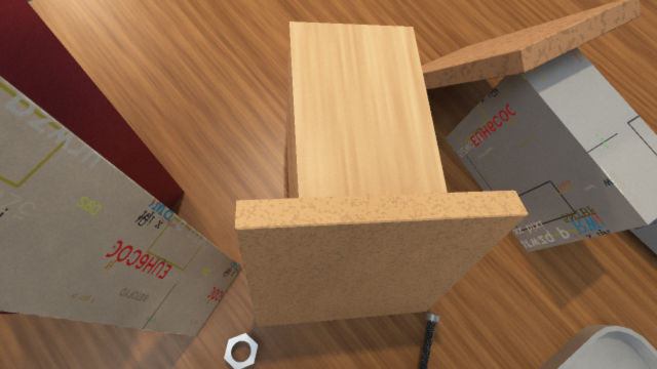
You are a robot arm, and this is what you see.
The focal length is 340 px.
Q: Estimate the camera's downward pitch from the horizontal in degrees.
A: 69 degrees
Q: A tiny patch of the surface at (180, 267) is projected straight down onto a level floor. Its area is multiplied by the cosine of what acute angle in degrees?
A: 76 degrees
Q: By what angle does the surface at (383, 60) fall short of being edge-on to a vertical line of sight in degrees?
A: 90 degrees
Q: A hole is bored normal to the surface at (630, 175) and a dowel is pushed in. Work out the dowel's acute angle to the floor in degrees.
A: 90 degrees
